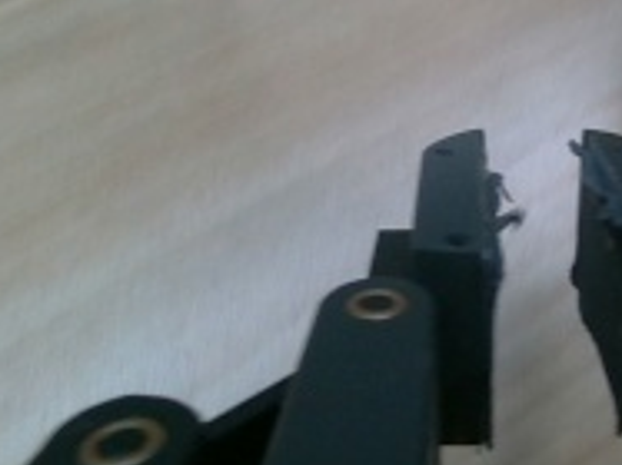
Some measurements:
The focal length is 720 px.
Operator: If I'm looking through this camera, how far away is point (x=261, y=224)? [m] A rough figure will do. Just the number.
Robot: 0.13
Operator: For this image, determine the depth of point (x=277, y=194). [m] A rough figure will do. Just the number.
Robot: 0.13
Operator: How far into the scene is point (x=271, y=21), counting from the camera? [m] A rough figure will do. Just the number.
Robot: 0.15
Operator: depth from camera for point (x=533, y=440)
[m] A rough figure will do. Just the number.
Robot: 0.11
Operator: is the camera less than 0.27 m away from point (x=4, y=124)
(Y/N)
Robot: Y
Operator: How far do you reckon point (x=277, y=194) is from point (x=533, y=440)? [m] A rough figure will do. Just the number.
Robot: 0.06
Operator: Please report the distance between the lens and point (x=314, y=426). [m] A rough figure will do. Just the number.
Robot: 0.06
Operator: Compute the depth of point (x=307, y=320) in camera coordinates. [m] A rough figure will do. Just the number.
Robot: 0.13
